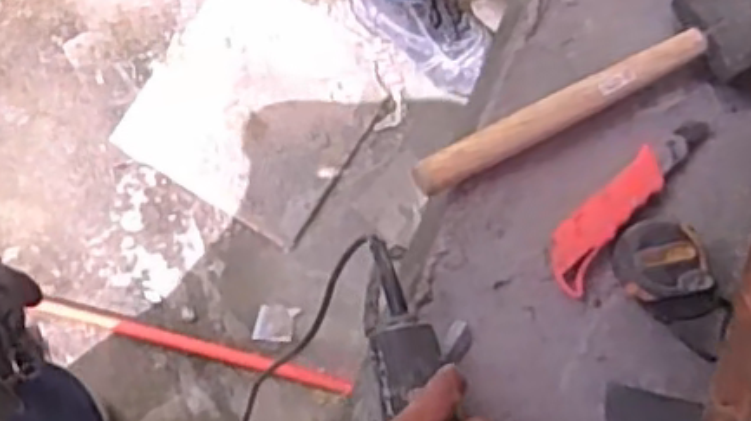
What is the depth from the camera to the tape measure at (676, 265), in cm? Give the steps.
Opposite edges: (645, 220), (688, 321)
Actual size parallel to the image plane ≈ 8.1 cm
Apparent size = √((688 − 645)² + (321 − 220)²) = 110 px
Focal length ≈ 980 px
Depth = focal length × actual size ÷ apparent size = 980 × 8.1 ÷ 110 = 72.2 cm
